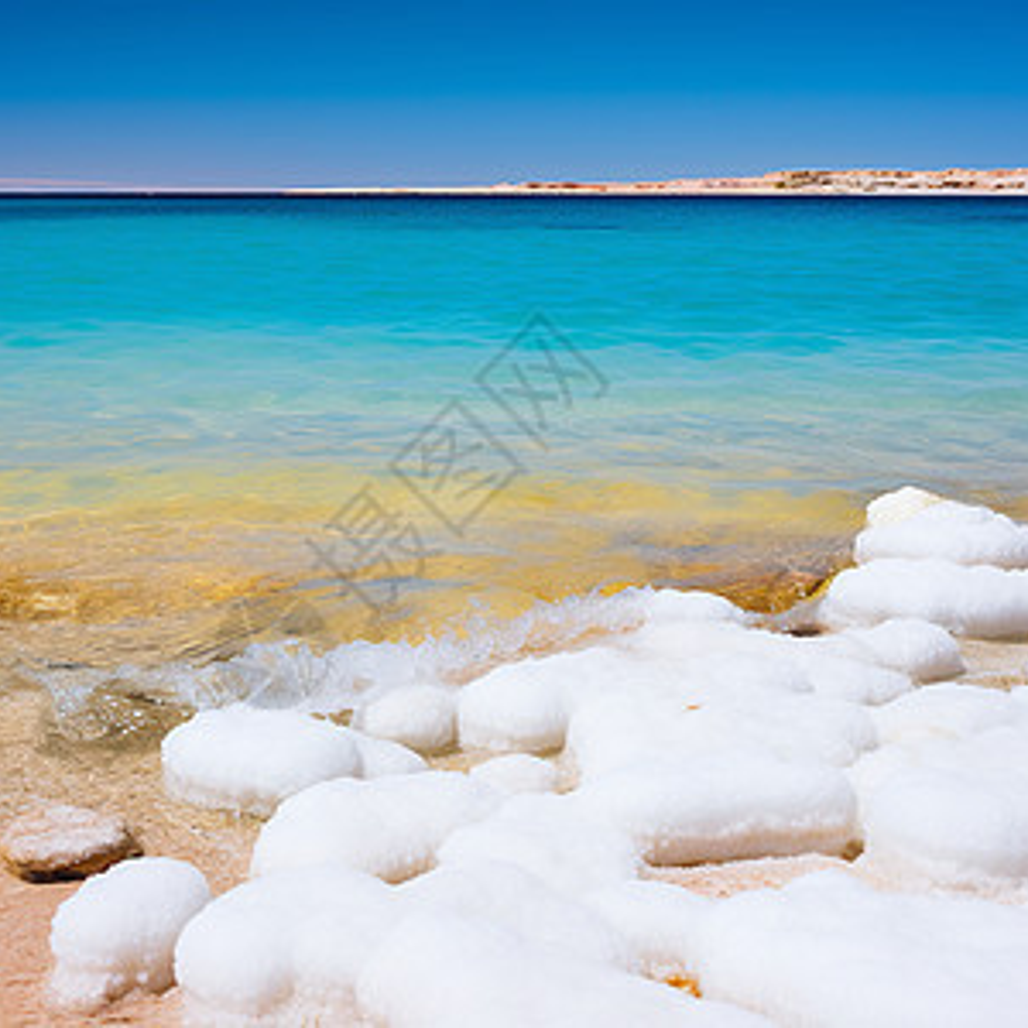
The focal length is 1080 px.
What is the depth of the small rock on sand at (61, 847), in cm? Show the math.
Endpoints: (0, 852), (137, 839)
Real size ≈ 26.6 cm
Size in pixels = √((137 − 0)² + (852 − 839)²) = 138 px
Depth = focal length × real size ÷ size in pixels = 1080 × 26.6 ÷ 138 = 208.2 cm
